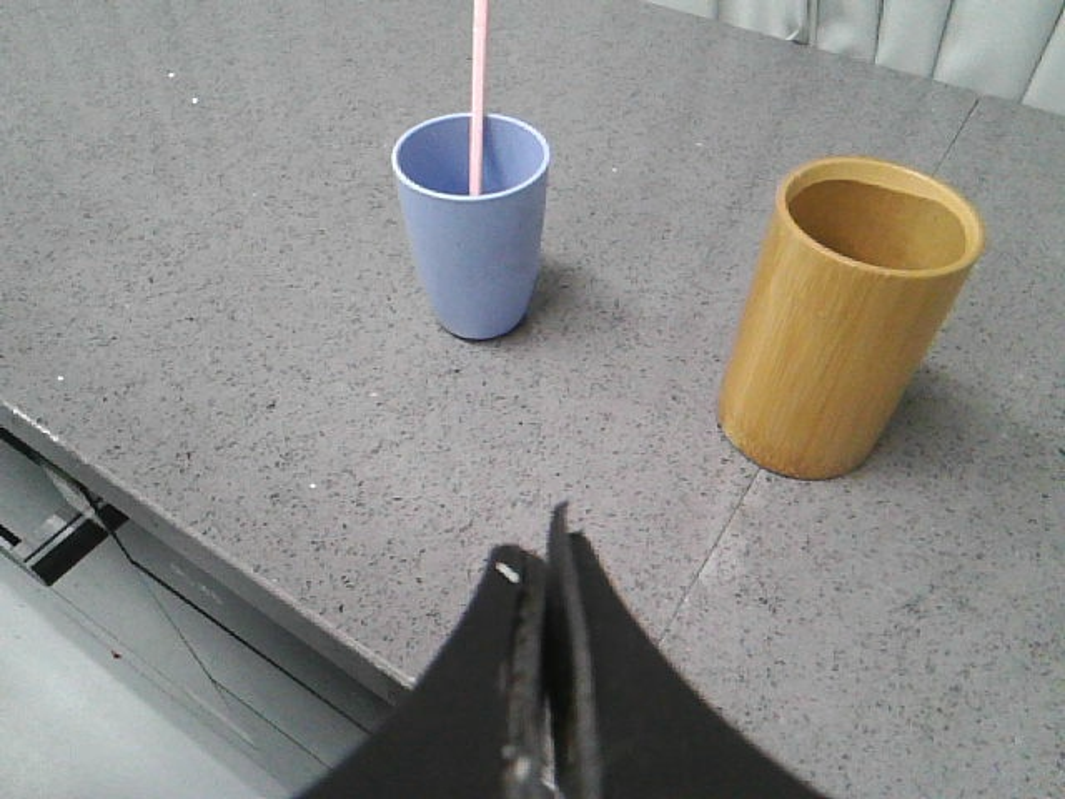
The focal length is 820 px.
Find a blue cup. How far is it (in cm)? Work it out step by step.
Location: (475, 245)
Endpoints: (406, 226), (541, 226)
Apparent size = 541 − 406 = 135 px
Physical size ≈ 6.8 cm
Distance = focal length × physical size / apparent size = 820 × 6.8 / 135 = 41.3 cm
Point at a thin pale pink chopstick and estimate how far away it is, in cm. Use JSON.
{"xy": [478, 162], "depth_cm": 43.3}
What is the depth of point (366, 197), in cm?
56.2
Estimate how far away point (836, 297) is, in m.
0.322
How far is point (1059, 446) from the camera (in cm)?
42.1
